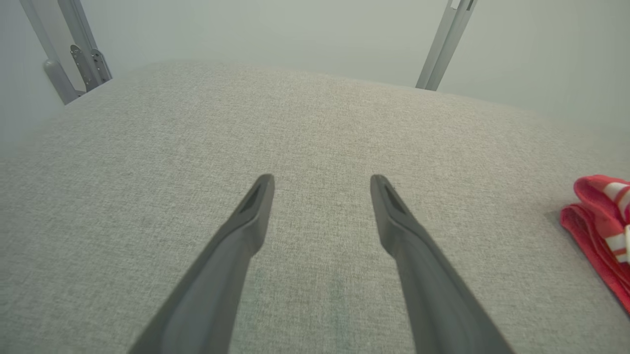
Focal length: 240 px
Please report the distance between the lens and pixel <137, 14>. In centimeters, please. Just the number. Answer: 56
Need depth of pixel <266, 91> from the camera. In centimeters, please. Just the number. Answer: 29
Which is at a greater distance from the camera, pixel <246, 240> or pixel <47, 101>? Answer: pixel <47, 101>
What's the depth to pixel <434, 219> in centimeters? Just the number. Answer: 18
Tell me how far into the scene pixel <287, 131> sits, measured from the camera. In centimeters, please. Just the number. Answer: 24
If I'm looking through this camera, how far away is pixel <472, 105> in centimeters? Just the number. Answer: 33
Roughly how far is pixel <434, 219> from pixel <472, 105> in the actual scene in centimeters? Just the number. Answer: 24
